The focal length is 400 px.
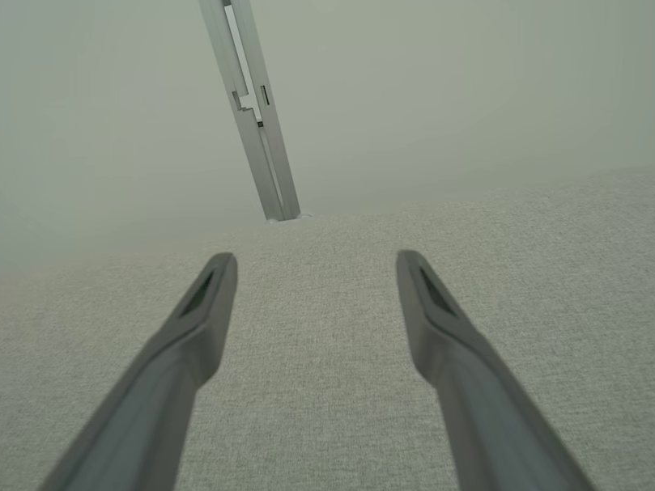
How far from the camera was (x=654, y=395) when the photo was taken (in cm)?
21.7

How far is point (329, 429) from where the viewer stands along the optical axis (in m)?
0.232

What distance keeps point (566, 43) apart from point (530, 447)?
758mm

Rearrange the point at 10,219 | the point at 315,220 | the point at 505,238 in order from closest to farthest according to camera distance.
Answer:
1. the point at 505,238
2. the point at 315,220
3. the point at 10,219

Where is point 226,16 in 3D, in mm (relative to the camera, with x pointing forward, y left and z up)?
(650, 170, 387)

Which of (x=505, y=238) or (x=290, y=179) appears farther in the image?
(x=290, y=179)

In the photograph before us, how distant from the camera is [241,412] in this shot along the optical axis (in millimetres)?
249

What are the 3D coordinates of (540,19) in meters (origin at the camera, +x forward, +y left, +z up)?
(0.623, -0.331, 0.351)

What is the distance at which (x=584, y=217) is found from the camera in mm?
373

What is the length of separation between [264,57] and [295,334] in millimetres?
546

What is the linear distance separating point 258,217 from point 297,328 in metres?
0.538

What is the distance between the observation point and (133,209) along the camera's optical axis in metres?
0.822

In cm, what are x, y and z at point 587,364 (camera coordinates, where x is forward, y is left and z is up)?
(23.9, -14.9, -6.8)

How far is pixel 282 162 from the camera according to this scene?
761 millimetres

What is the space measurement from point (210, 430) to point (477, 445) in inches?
8.54

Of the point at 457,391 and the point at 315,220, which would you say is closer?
the point at 457,391

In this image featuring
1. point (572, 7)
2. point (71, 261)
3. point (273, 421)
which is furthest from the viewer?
point (572, 7)

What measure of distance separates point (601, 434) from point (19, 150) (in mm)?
996

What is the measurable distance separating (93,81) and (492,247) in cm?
73.8

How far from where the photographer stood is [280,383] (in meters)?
0.262

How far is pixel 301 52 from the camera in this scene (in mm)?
664

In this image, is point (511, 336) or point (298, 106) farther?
point (298, 106)

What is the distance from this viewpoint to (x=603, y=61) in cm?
64.7
